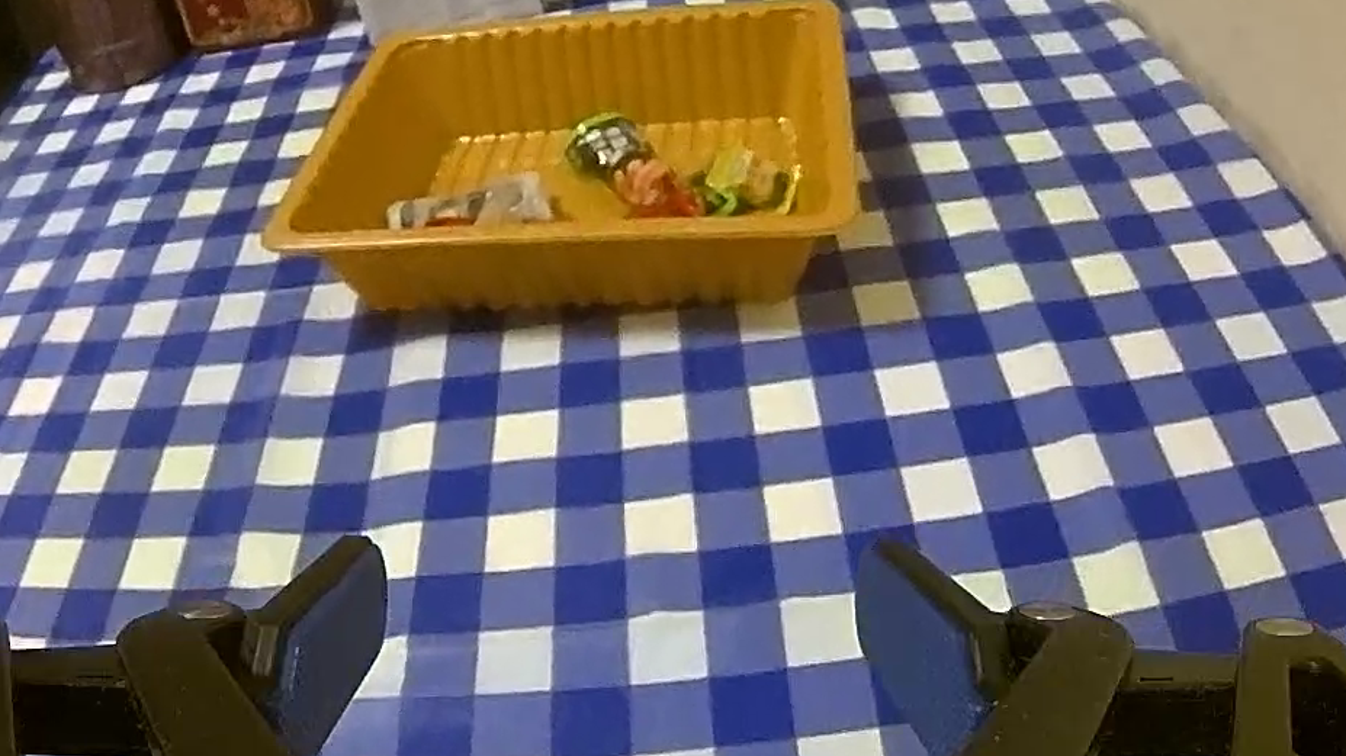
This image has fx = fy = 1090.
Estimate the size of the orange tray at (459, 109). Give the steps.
Actual span ≈ 27.0 cm
Edges: (296, 181), (852, 145)
Span in pixels = √((852 - 296)² + (181 - 145)²) = 557 px
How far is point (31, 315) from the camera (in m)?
0.58
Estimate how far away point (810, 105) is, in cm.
55.8
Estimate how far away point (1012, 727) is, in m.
0.07
